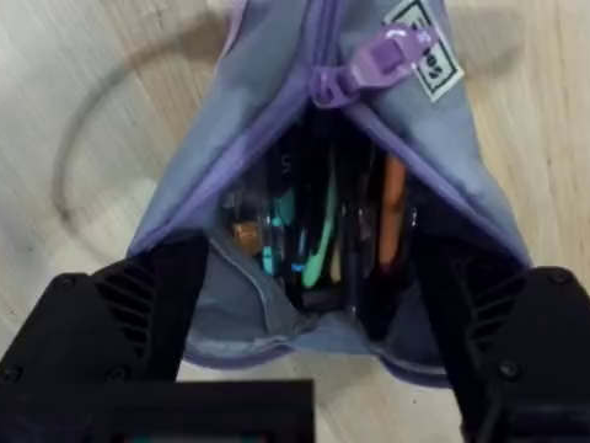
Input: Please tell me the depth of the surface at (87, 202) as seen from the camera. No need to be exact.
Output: Around 10 inches
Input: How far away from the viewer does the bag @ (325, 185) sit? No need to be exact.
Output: Around 8 inches
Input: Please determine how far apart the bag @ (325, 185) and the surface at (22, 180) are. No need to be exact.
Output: Around 6 inches
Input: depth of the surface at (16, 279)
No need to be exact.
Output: Around 10 inches
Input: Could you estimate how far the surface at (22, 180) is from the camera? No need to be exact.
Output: Around 9 inches
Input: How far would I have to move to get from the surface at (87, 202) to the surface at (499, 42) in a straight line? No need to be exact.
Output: Around 9 inches
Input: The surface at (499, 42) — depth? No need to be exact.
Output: Around 9 inches
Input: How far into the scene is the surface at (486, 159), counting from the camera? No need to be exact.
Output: Around 10 inches
